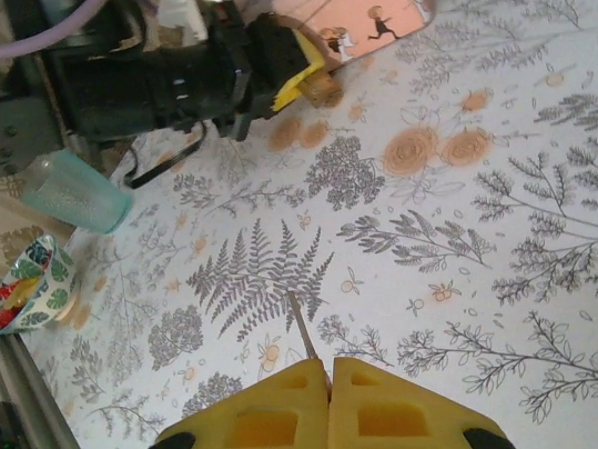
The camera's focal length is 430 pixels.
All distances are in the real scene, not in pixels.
> What's the distance between pixel column 170, row 185 and pixel column 502, row 221?
Somewhere around 38.9 centimeters.
> please estimate depth for pixel column 284, row 307
The camera is 30.1 centimeters from pixel column 284, row 307.
> what's the real distance pixel column 358, row 340 to pixel column 486, row 122
roughly 15.7 centimeters
> Let me know the depth of pixel column 363, row 96.
Pixel column 363, row 96 sits about 36.3 centimeters away.
